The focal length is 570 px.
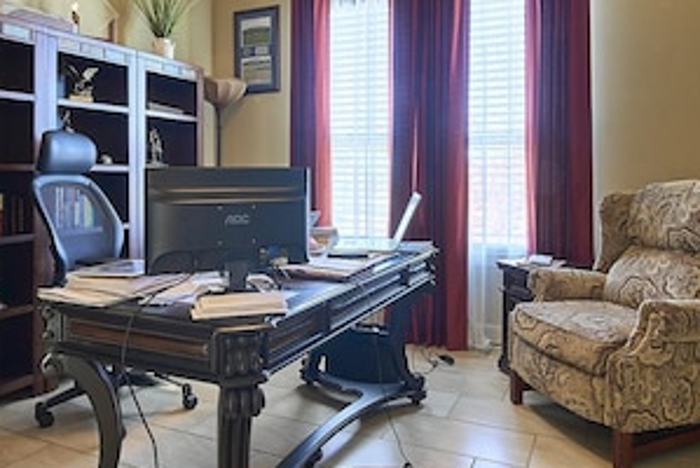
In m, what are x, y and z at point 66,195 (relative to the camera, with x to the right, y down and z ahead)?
(-1.33, -0.20, 2.72)

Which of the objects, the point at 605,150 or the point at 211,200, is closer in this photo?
the point at 211,200

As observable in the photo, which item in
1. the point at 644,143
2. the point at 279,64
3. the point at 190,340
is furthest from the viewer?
the point at 279,64

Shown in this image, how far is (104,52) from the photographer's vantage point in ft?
10.1

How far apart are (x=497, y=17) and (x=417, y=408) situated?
7.65 feet

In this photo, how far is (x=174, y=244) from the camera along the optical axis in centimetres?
166

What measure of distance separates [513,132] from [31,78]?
8.75ft

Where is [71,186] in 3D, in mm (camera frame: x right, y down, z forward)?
(-1262, -234, 2613)

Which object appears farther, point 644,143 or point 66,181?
point 644,143

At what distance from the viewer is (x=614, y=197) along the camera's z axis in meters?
3.04

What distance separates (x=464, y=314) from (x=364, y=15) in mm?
2080

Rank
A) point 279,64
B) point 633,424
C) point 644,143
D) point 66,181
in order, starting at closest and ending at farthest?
point 633,424 → point 66,181 → point 644,143 → point 279,64

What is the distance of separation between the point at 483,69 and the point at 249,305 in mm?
2589

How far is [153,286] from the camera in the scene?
1.72 meters

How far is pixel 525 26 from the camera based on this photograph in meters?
3.33

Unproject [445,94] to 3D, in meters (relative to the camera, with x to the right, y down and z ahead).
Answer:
(0.61, -0.89, 3.50)

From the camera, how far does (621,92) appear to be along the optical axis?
3.24 m

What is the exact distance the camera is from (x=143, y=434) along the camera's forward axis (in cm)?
253

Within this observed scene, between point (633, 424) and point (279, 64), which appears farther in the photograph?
point (279, 64)

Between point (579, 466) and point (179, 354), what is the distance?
1.61 m

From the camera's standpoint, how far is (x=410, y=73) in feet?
11.7

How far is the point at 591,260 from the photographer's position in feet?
10.9

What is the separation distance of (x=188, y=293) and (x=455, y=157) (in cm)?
226
